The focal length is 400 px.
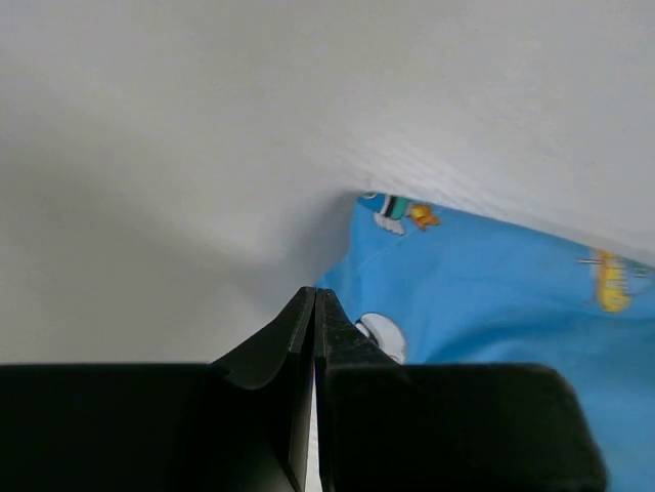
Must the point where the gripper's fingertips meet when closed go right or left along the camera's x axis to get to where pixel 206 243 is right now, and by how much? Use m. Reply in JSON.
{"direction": "left", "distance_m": 0.053}

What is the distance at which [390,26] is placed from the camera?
188 mm

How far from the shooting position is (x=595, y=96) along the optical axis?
205 millimetres

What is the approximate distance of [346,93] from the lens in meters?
0.189

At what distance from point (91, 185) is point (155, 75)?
0.057m

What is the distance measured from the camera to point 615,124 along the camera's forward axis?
20.9cm

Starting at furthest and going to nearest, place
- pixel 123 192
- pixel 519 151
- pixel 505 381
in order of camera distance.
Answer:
pixel 519 151 > pixel 123 192 > pixel 505 381

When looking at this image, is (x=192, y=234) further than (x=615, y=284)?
No

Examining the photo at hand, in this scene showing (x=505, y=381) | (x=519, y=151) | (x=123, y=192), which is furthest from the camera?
(x=519, y=151)

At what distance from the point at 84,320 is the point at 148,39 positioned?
0.432 feet

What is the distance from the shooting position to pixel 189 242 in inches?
7.44

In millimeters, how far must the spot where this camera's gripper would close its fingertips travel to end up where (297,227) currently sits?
54

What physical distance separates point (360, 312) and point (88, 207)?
0.441 feet

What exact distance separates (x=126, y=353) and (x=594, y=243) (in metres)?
0.249

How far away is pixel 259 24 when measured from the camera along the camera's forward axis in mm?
180

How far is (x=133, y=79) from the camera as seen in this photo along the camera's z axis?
0.579ft

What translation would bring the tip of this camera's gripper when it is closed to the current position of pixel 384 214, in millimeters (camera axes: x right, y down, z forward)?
(32, -34, 46)

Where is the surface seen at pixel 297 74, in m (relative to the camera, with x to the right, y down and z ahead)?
(-0.015, -0.082, 0.185)

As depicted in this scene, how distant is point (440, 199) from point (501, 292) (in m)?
0.057

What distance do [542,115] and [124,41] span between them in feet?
0.664

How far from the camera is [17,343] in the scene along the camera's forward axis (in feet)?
0.606

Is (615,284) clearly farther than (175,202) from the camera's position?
Yes

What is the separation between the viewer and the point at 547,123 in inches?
8.02

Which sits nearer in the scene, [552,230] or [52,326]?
[52,326]

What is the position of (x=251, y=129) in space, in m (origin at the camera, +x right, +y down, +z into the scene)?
(-0.037, -0.057, 0.186)

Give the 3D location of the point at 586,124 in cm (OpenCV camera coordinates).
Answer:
(13.4, -6.6, 20.7)

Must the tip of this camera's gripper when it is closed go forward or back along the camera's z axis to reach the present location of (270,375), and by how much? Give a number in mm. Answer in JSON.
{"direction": "back", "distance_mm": 79}
